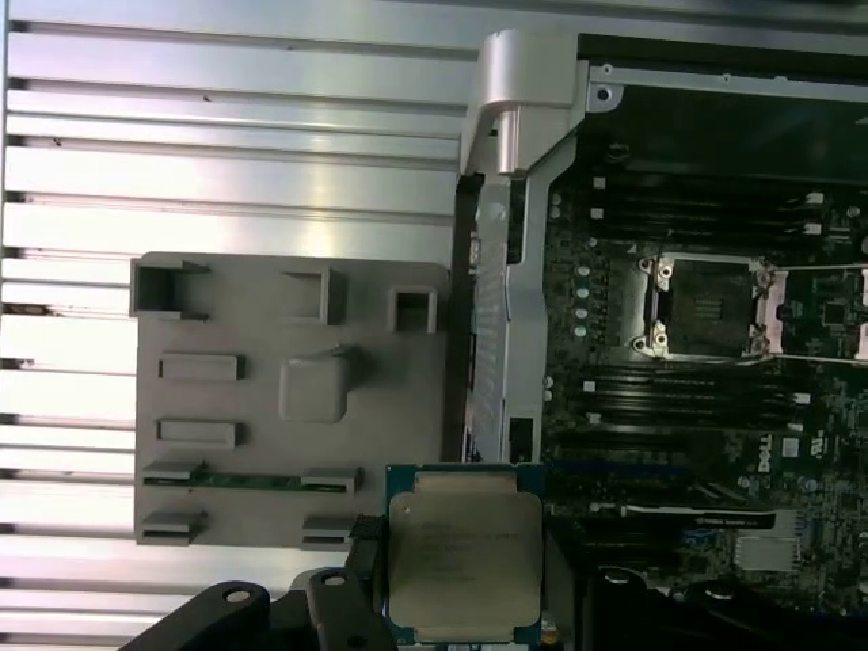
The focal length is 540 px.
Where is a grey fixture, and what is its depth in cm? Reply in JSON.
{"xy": [293, 393], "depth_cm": 24.3}
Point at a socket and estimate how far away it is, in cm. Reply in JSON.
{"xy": [705, 305], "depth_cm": 37.5}
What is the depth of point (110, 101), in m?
0.377
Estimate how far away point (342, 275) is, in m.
0.379
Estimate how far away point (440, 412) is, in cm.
38.4
